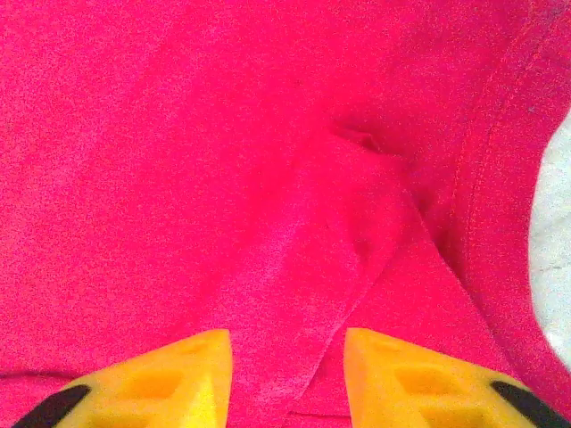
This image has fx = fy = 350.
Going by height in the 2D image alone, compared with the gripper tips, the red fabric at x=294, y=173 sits higher.
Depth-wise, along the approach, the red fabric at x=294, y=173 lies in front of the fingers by 8.4 centimeters.
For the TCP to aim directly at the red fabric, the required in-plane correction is 0.4 centimeters right and 1.9 centimeters up.
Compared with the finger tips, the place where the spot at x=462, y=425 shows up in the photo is lower.
